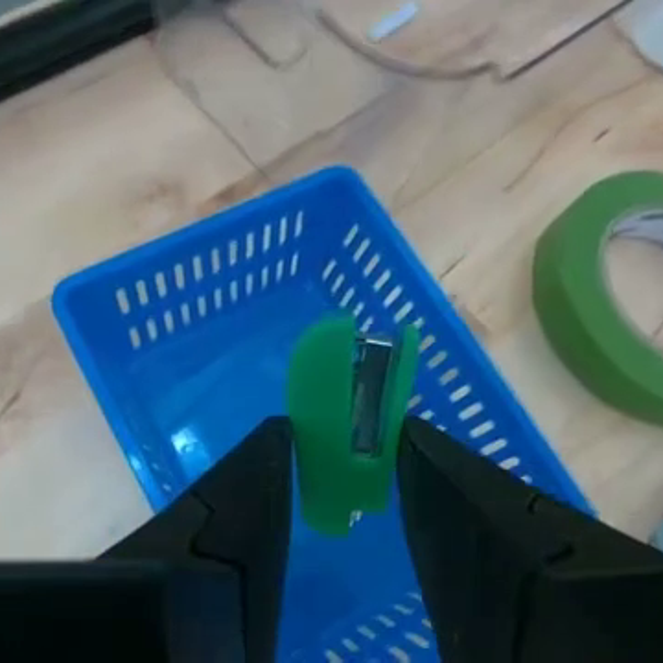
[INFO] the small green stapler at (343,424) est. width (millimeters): 19
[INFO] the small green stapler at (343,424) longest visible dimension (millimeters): 35
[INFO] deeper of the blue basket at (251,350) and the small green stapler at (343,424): blue basket
